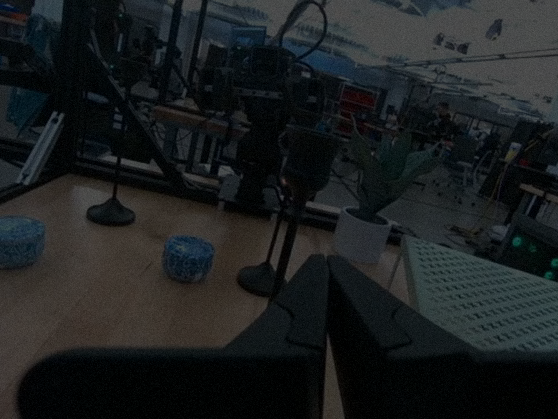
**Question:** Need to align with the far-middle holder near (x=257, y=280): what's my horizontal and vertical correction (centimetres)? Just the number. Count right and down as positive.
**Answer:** -5.9, 20.8

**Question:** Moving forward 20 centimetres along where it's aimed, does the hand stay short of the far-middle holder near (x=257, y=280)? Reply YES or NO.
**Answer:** YES.

